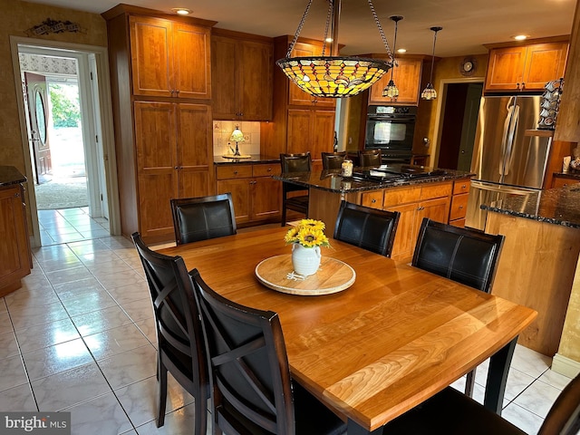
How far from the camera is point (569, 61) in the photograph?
90.1 inches

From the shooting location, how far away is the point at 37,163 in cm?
805

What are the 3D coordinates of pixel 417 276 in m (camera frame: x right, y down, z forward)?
(0.61, 0.28, 1.93)

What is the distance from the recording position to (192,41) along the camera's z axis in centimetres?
441

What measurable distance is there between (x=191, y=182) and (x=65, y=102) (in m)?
7.60

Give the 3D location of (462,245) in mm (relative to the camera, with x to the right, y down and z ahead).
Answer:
(834, 134, 1957)

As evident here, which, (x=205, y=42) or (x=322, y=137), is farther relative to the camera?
(x=322, y=137)

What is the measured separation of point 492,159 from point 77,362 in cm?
516

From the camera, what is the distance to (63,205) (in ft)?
20.8

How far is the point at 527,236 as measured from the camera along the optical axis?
2.62 m

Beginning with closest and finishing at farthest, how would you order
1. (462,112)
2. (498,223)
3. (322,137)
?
(498,223)
(322,137)
(462,112)

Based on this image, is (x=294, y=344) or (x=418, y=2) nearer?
(x=294, y=344)

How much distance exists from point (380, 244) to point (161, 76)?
3159 mm

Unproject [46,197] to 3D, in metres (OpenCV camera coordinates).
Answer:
(-4.12, -0.35, 6.86)

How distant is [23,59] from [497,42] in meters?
8.08

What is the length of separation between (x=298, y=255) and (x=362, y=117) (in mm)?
5509

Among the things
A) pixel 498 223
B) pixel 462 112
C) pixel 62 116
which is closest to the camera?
pixel 498 223

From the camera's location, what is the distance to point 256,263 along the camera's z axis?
6.75 feet

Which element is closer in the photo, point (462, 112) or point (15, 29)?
point (15, 29)

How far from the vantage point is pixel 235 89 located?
5.18 meters

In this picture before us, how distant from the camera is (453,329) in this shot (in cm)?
145

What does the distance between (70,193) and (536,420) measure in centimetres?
740

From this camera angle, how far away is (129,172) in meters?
4.46
